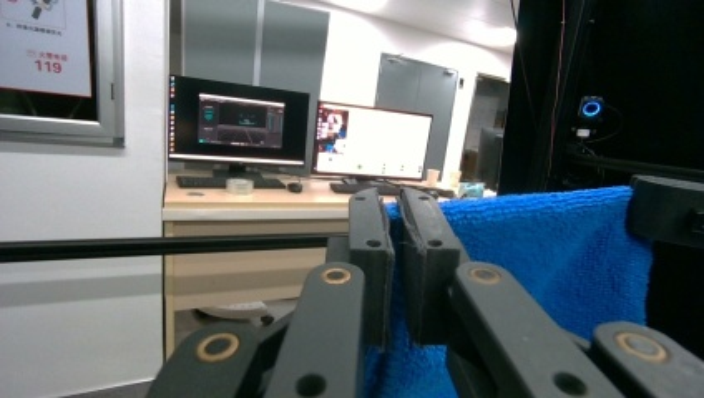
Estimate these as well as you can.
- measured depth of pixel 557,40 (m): 1.347
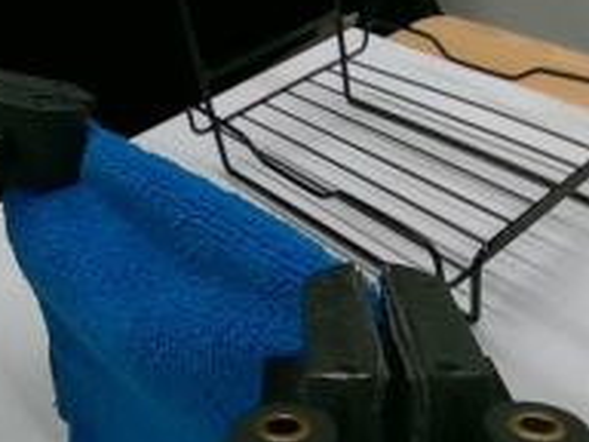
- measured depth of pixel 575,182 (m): 0.296
